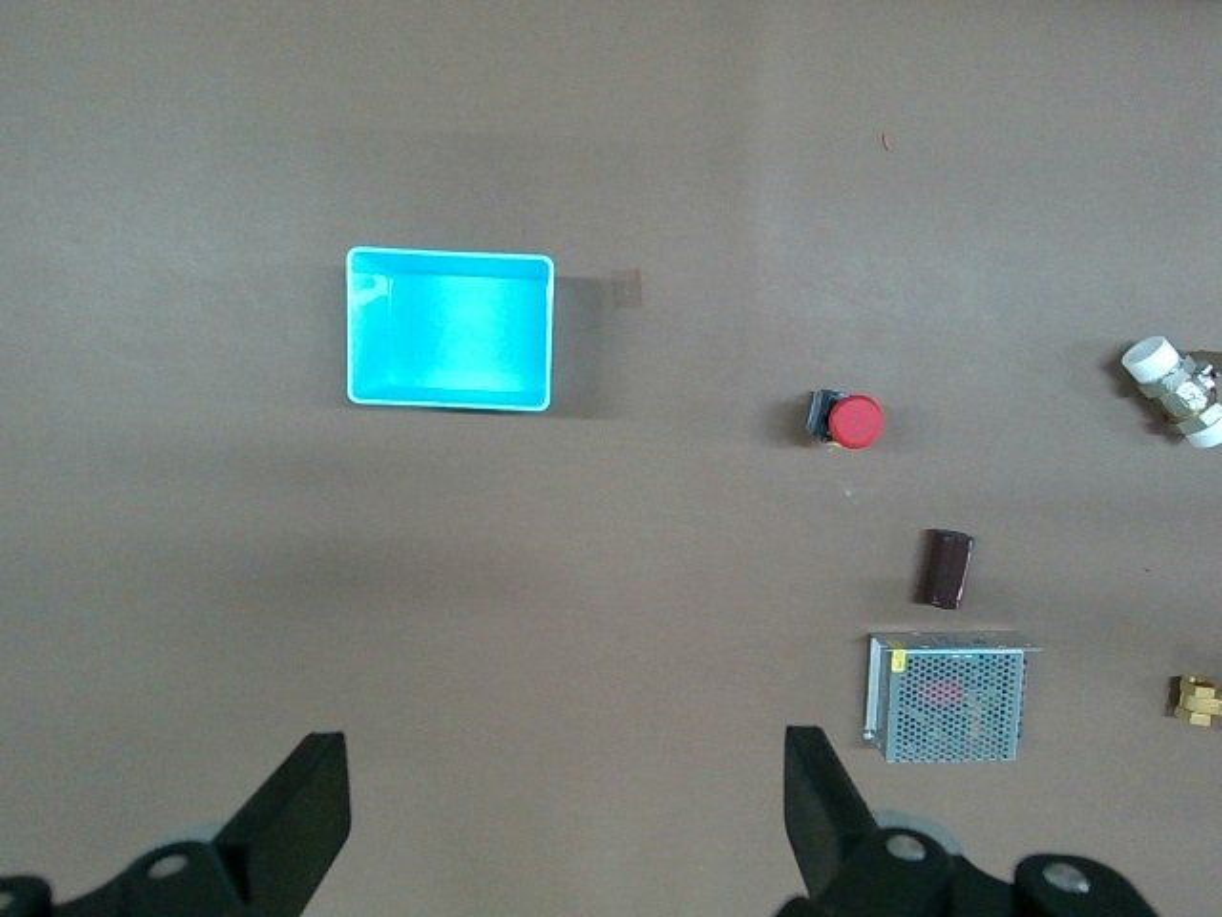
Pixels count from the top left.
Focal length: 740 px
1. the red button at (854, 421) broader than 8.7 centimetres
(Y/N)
N.
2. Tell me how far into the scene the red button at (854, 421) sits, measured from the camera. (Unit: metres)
0.523
